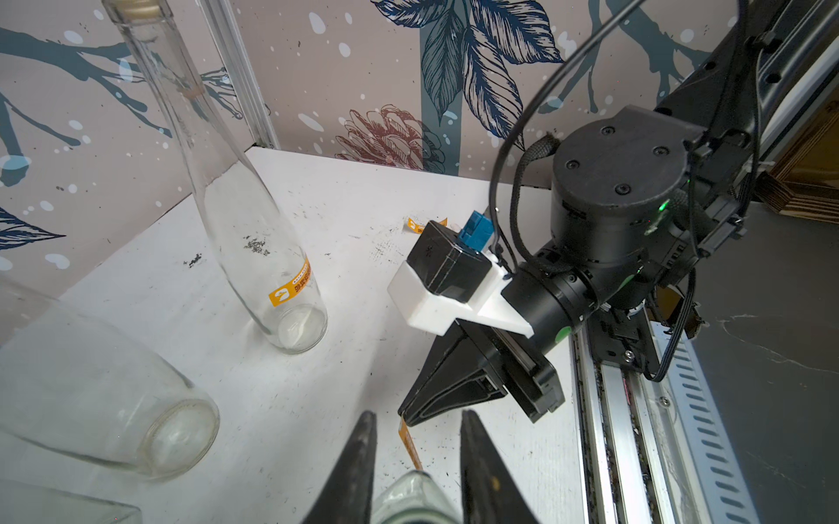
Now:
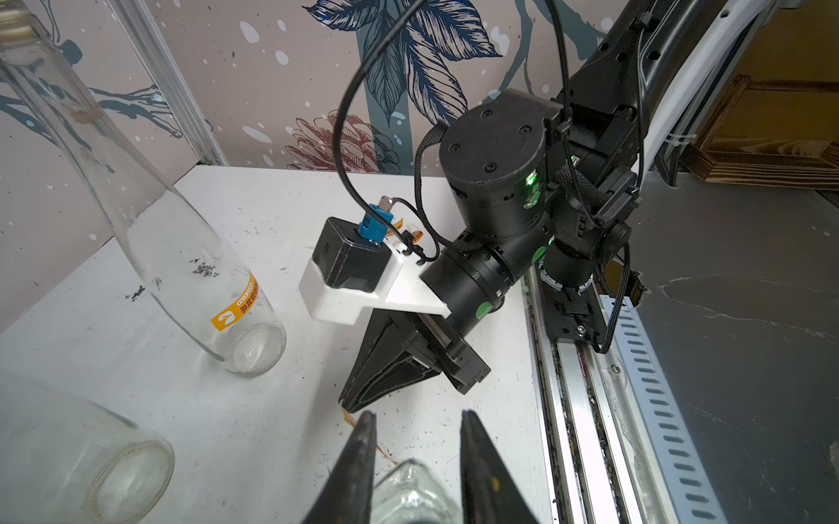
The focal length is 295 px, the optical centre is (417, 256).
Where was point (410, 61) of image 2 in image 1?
[469, 61]
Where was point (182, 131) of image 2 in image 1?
[243, 113]
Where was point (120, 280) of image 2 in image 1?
[180, 247]
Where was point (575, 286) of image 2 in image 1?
[625, 309]
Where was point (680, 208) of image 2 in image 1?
[748, 240]
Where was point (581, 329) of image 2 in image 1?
[629, 354]
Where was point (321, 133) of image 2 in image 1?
[372, 126]
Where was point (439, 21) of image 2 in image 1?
[506, 23]
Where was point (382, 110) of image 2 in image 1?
[435, 109]
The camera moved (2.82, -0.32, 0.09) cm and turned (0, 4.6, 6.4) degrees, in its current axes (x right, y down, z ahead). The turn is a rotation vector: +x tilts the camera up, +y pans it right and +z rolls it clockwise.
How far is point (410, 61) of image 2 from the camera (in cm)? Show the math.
Match in image 1: (469, 61)
Lens distortion: small, but non-square pixels can throw off triangulation
Depth ≈ 52.8 cm
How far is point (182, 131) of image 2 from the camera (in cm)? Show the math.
Match in image 1: (243, 113)
Lens distortion: small, but non-square pixels can throw off triangulation
Depth ≈ 67.7 cm
